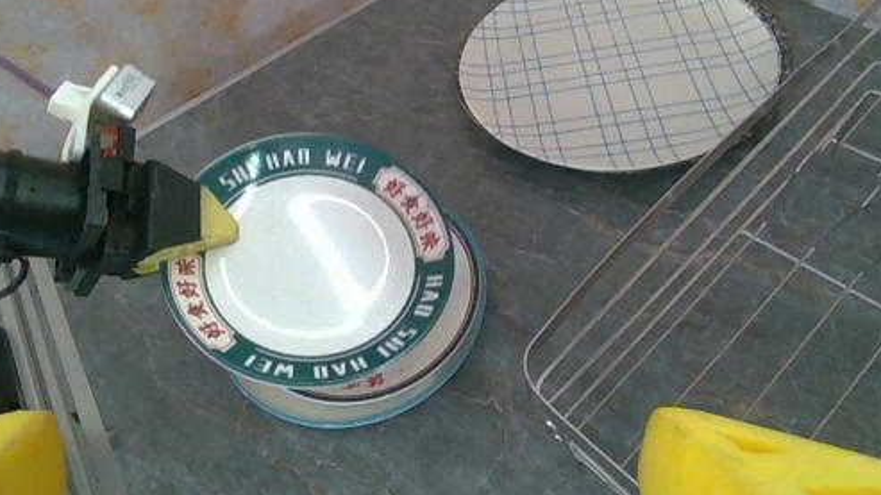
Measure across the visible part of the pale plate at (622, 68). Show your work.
Real span ≈ 25.5 cm
Edge pixels: (460, 68), (781, 68)
Span in pixels = 781 - 460 = 321 px
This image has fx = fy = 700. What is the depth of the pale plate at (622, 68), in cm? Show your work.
Distance from the camera = focal length * real span / span in pixels = 700 * 25.5 / 321 = 55.6 cm
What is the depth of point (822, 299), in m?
0.451
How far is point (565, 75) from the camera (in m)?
0.604
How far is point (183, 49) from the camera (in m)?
0.793
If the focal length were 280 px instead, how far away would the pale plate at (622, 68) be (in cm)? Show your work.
Distance from the camera = focal length * real span / span in pixels = 280 * 25.5 / 321 = 22.2 cm
